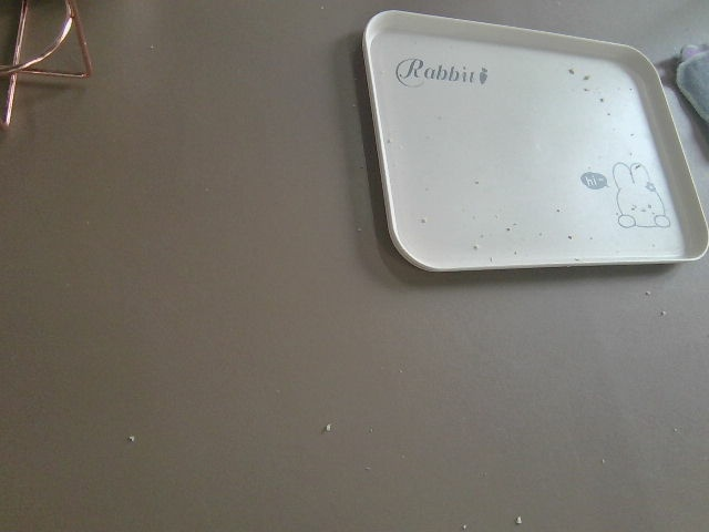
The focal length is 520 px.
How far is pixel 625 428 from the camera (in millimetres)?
386

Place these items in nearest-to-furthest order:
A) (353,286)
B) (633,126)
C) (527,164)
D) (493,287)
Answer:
(353,286) → (493,287) → (527,164) → (633,126)

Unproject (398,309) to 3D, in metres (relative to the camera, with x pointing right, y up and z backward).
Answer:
(0.030, -0.028, -0.357)

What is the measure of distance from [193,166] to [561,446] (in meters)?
0.319

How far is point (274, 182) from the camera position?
1.166 feet

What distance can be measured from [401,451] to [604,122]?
353 millimetres

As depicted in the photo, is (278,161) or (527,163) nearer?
(278,161)

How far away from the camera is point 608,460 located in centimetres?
37.3

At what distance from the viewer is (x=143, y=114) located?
1.116ft

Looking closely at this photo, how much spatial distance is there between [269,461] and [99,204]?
186 mm

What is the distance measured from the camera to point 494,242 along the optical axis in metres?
0.397

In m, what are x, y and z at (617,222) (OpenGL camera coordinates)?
(0.225, 0.040, -0.442)

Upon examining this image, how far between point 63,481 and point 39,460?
0.017 meters

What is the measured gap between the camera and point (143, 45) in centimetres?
35.5

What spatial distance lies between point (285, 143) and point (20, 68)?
0.526 feet

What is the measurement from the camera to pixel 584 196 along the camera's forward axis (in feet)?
1.440

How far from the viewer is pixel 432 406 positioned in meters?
0.344

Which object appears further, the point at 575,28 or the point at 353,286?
the point at 575,28

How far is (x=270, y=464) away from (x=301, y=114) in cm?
24.0

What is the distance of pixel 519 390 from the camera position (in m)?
0.367

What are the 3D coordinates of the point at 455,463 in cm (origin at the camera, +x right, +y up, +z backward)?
(6.6, -12.7, -33.7)

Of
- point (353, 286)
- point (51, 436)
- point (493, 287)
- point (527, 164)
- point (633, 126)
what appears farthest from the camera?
point (633, 126)
